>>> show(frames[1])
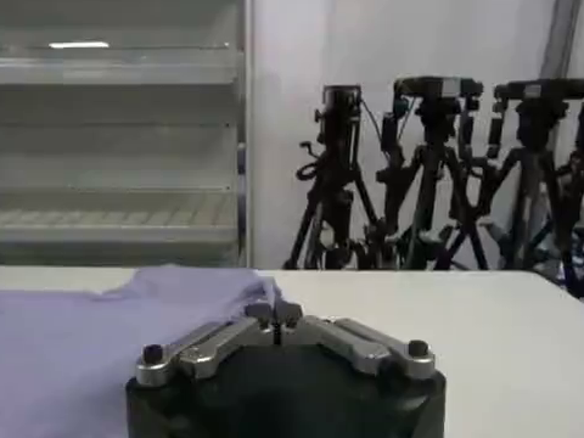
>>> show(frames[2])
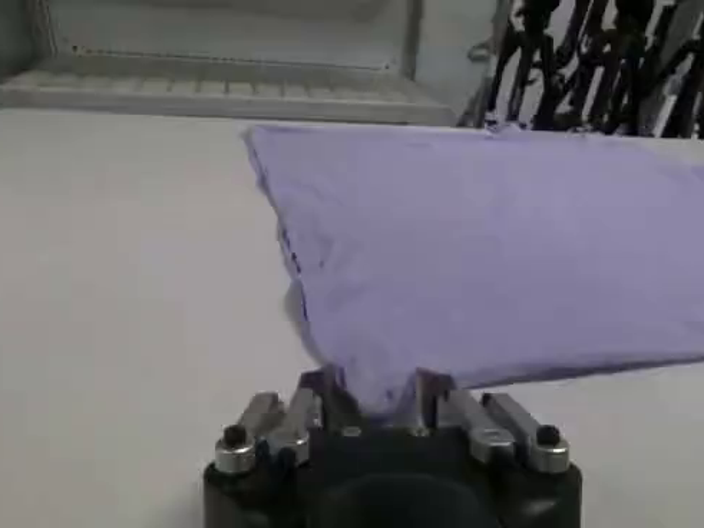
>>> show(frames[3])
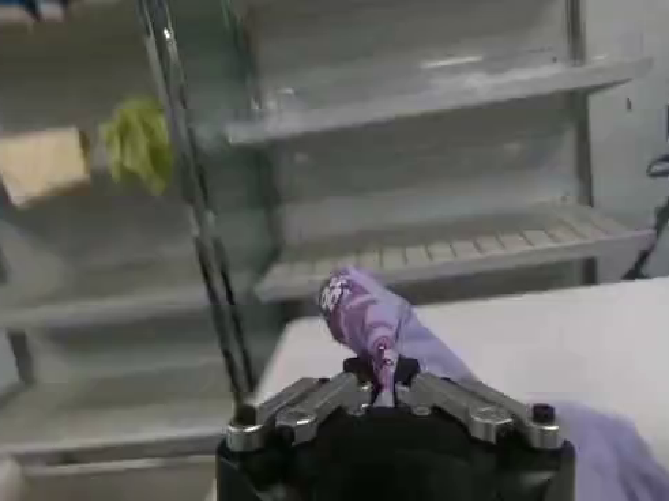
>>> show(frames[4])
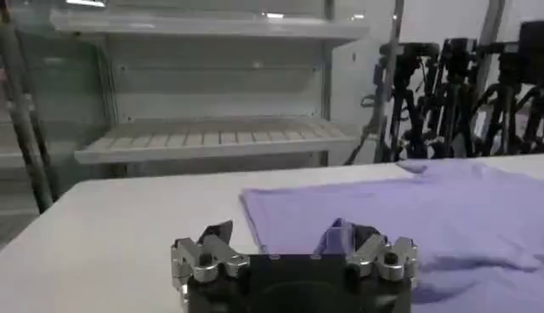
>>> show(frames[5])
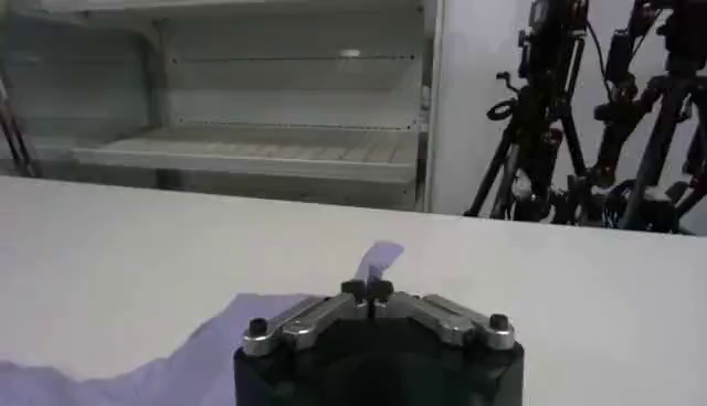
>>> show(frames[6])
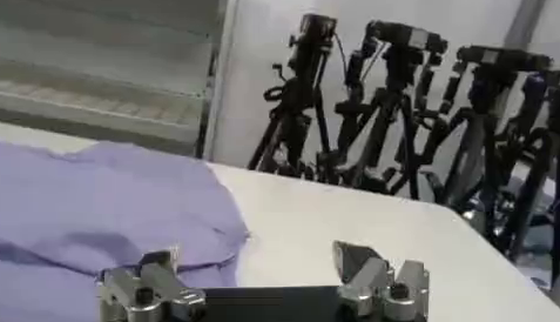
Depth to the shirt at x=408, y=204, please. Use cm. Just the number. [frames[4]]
43
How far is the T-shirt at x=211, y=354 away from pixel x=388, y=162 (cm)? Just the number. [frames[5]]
66
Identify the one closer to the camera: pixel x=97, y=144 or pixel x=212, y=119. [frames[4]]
pixel x=97, y=144
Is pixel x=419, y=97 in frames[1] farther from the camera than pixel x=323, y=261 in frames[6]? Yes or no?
yes
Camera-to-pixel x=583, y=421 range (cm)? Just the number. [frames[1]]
32
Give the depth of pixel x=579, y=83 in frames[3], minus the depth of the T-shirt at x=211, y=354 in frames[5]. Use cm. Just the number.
71
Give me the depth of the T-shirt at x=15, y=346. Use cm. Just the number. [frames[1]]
38
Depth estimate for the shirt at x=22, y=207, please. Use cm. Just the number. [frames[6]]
36
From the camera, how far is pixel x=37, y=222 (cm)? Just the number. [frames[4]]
37
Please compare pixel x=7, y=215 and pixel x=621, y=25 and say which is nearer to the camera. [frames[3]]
pixel x=621, y=25
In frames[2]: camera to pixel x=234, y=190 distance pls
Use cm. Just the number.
38
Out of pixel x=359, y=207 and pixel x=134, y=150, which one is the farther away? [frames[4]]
pixel x=134, y=150
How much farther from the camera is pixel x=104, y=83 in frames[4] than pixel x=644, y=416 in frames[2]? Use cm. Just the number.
86
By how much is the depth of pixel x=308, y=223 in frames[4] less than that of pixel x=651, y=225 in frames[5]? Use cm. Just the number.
47
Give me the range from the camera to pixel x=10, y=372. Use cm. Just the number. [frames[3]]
158
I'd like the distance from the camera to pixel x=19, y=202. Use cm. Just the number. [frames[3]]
107
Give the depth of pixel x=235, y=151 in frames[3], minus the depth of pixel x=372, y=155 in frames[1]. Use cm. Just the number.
-28
